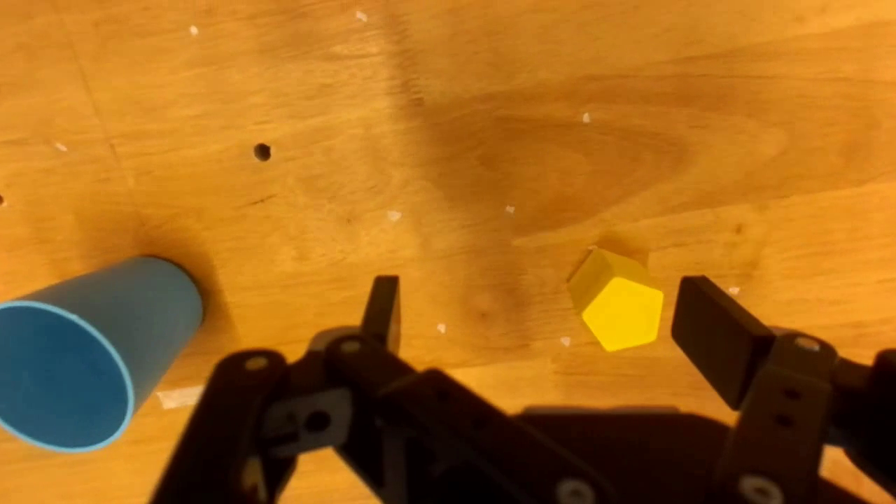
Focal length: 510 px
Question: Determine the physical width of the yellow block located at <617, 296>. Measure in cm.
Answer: about 3.9 cm

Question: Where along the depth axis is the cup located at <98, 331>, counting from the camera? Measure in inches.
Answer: about 8.5 in

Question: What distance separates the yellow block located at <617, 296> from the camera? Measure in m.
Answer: about 0.243 m

